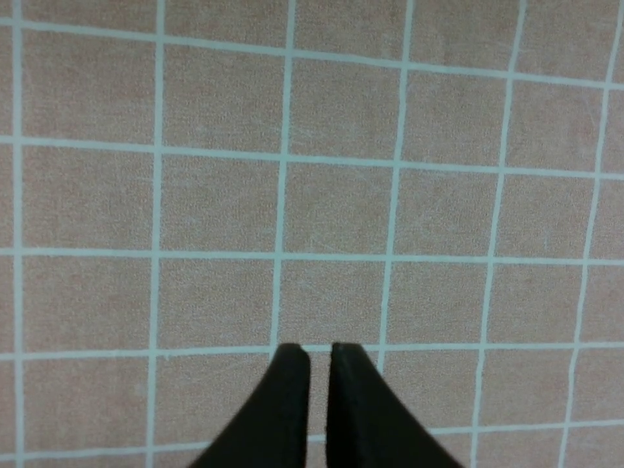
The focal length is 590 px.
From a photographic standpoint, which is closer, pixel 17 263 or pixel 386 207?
pixel 17 263

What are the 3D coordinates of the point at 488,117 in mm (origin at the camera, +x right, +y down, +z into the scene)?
(78, -51, 260)

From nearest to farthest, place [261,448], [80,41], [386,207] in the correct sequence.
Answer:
[261,448], [80,41], [386,207]

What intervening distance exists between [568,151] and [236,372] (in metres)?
0.181

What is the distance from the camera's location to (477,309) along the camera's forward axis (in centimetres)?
27.2

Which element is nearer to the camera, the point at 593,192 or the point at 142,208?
the point at 142,208

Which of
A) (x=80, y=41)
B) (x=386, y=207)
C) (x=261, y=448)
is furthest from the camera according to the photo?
(x=386, y=207)

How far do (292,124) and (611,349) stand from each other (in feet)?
0.646

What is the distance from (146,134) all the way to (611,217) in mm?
218

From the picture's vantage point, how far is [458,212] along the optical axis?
263mm

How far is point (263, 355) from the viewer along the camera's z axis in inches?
9.75

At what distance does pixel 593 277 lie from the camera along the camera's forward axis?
0.942ft

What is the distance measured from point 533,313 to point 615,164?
0.265 ft

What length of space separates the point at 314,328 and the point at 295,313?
1.1 cm

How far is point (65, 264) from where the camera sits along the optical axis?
221 mm

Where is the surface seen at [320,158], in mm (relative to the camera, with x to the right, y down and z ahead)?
(3, -31, 242)

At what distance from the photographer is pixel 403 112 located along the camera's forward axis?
24.9 cm

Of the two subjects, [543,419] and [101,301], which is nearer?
[101,301]

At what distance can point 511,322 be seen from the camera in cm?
27.8

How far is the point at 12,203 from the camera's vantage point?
214 mm

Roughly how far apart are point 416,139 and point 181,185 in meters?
0.101

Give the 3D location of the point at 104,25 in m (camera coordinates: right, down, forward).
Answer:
(-0.075, -0.076, 0.214)

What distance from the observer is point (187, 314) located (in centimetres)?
23.7
